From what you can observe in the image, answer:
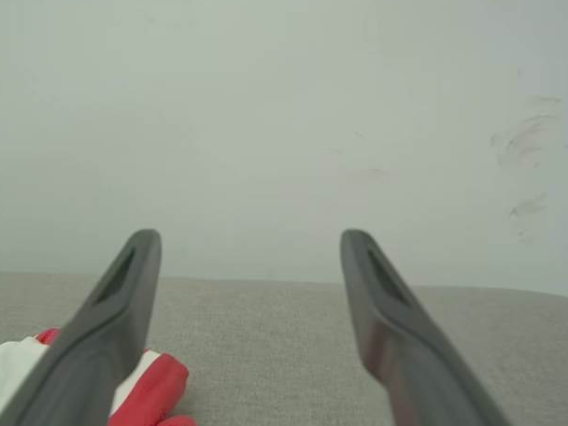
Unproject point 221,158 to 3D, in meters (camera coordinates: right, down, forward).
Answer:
(-0.085, -0.075, 0.618)

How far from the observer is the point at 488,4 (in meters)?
0.555

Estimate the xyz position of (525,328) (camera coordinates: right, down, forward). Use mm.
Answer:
(209, 100, 410)

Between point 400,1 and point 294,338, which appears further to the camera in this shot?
point 400,1

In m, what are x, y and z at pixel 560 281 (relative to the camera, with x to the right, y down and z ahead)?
(0.396, 0.098, 0.679)

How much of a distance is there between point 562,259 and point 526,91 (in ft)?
0.815

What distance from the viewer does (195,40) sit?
56.8cm

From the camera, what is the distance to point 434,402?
69 mm

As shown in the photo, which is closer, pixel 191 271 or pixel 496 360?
pixel 496 360

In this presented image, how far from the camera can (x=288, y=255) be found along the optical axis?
0.668 meters

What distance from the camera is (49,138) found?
1.998 ft

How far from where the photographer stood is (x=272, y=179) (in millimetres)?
628

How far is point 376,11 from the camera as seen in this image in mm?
558

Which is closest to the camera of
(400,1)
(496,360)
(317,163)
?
(496,360)

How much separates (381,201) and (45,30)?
0.498 meters

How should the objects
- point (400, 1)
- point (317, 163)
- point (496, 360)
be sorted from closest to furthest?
point (496, 360)
point (400, 1)
point (317, 163)

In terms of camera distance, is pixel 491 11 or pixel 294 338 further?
pixel 491 11

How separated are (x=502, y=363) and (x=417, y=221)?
307mm

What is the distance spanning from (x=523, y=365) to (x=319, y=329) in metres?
0.158

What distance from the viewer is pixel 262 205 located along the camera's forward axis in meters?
0.642

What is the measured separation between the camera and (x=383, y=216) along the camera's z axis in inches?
25.44

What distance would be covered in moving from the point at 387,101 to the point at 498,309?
287 mm

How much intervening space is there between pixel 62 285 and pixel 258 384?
25.4 centimetres
